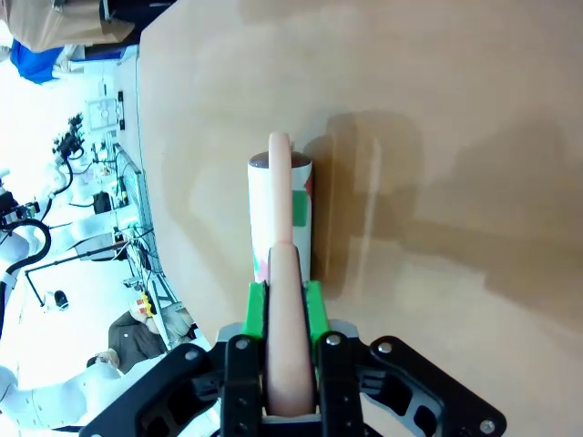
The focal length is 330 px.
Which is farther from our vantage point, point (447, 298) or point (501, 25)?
point (447, 298)

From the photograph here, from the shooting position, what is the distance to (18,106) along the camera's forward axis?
3290mm

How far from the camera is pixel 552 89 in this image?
0.094 meters

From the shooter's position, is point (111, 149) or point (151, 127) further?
point (111, 149)

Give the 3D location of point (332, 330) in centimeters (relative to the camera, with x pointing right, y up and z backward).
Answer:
(1.5, -4.0, -12.1)

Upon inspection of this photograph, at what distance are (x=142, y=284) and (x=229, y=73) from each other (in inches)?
78.23

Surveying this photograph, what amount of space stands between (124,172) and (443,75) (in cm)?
214.6

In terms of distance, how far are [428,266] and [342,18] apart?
154mm

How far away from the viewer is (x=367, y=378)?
0.105 meters

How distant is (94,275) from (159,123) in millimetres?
4041

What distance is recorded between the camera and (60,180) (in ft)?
4.994

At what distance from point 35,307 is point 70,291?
0.631 m

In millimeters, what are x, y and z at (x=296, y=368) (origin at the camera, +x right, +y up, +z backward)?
(2, -51, -110)

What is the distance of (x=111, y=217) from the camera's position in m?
1.627

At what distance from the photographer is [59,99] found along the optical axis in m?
3.631

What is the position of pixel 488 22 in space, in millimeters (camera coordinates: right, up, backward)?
(86, 88, -107)

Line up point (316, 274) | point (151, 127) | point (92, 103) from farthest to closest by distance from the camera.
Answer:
point (92, 103) → point (151, 127) → point (316, 274)

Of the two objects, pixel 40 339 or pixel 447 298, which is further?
pixel 40 339

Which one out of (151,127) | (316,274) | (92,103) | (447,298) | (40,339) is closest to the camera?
(447,298)

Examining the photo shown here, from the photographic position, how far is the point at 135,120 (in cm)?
153.4

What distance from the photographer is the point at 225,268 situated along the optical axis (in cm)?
42.5

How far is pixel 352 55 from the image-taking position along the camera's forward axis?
17.7 cm

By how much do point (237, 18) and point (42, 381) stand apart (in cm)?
445.2
